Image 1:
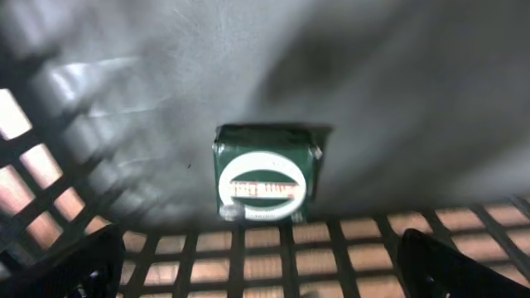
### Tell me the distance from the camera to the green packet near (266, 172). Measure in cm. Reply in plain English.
17.1cm or so.

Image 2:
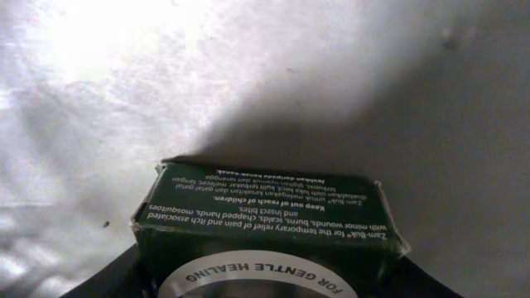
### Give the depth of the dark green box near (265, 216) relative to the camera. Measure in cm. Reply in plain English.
It's about 6.6cm away.

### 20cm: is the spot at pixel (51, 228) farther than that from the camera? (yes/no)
no

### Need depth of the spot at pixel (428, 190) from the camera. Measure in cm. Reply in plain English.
Around 7.9cm.

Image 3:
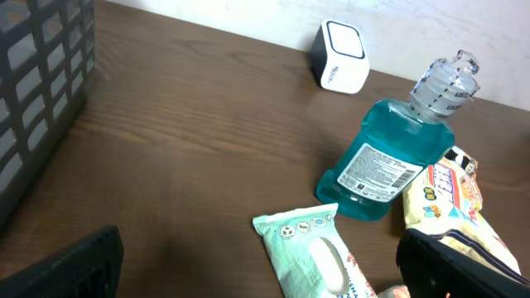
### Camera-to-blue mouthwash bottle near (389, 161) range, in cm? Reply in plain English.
Depth: 23.6cm.

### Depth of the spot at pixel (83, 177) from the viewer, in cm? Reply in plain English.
Estimated at 23.9cm.

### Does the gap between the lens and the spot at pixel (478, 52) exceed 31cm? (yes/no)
yes

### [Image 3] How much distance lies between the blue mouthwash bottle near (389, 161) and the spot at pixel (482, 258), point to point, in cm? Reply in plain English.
Roughly 14.8cm.

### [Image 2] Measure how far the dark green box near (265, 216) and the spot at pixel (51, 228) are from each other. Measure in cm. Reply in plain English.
About 8.6cm apart.

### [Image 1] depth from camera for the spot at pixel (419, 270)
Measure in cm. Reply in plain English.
8.3cm, roughly.

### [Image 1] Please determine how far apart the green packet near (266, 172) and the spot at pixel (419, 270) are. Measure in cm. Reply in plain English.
10.3cm

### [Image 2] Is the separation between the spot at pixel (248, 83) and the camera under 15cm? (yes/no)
yes

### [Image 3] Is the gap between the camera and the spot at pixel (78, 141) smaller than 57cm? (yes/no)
yes

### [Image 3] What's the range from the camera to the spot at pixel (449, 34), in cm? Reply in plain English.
Close to 58.7cm.

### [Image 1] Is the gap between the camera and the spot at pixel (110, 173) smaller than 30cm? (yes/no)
yes

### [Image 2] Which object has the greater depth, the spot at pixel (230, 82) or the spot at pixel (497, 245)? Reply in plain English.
the spot at pixel (497, 245)

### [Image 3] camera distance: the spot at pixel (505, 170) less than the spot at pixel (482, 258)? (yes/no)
no

